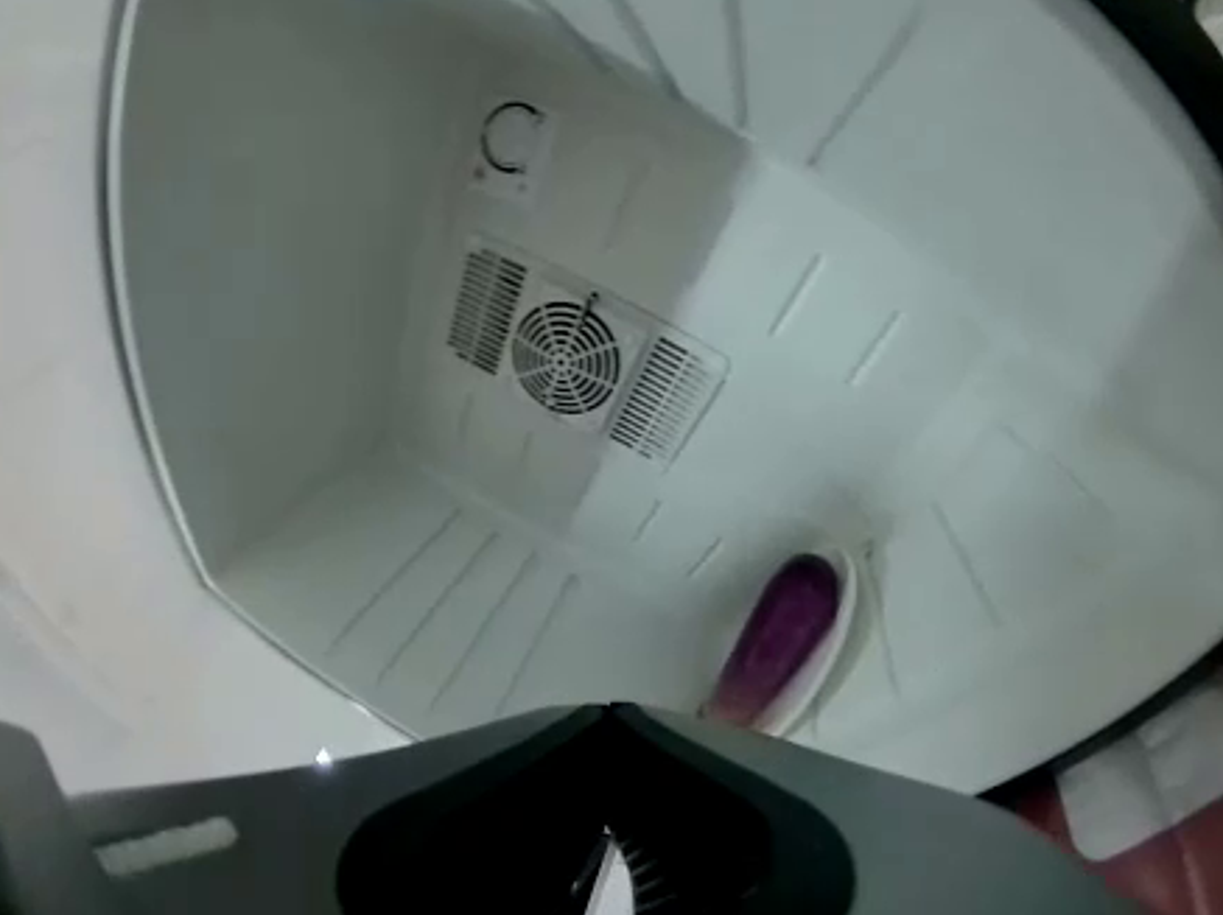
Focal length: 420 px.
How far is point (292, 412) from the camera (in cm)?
23.9
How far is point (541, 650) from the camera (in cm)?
32.8
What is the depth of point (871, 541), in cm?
27.7
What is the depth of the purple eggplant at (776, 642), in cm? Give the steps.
Actual span ≈ 4.6 cm
Edge pixels: (746, 626), (808, 659)
Span in pixels = √((808 − 746)² + (659 − 626)²) = 70 px
Depth = focal length × actual span ÷ span in pixels = 420 × 4.6 ÷ 70 = 27.6 cm
